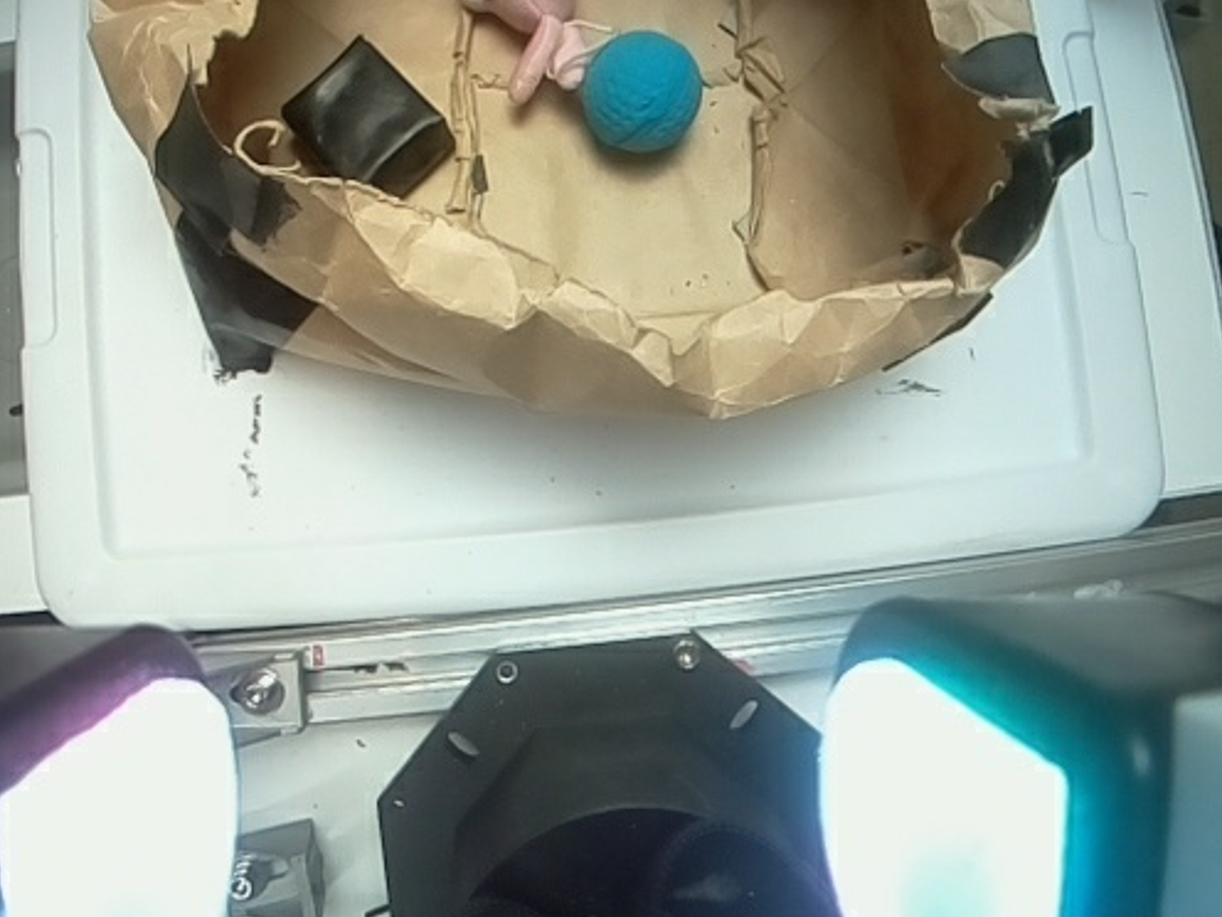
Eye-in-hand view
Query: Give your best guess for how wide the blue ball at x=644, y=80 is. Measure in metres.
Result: Best guess: 0.040 metres.
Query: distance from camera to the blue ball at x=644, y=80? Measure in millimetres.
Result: Estimated at 271 millimetres.
